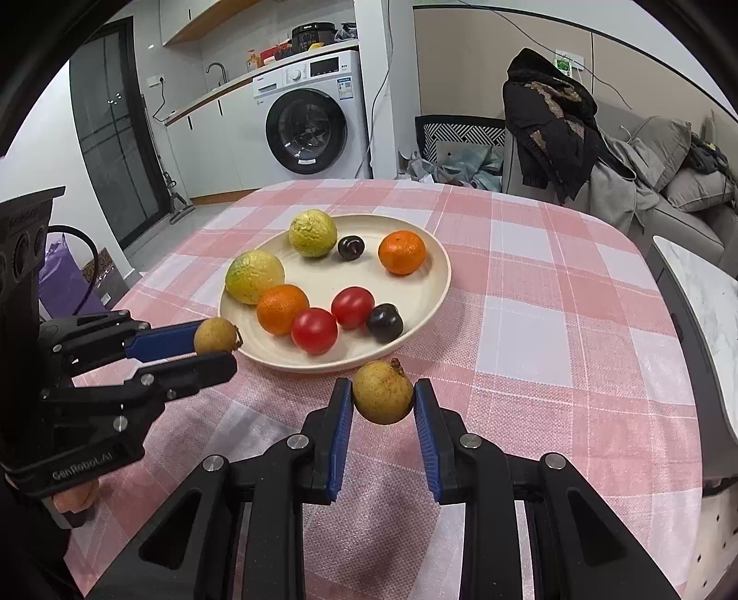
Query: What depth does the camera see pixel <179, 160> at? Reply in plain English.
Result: By my estimate, pixel <179, 160> is 158.3 centimeters from the camera.
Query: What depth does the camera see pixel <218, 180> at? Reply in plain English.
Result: By my estimate, pixel <218, 180> is 164.5 centimeters from the camera.
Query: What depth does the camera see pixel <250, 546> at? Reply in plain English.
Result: By my estimate, pixel <250, 546> is 4.0 centimeters from the camera.
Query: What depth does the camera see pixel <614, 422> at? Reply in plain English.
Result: By my estimate, pixel <614, 422> is 13.3 centimeters from the camera.
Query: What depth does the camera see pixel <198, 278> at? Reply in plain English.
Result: By my estimate, pixel <198, 278> is 29.2 centimeters from the camera.
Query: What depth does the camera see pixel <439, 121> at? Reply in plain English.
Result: By my estimate, pixel <439, 121> is 134.9 centimeters from the camera.
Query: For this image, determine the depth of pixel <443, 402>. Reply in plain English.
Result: The distance from the camera to pixel <443, 402> is 16.5 centimeters.
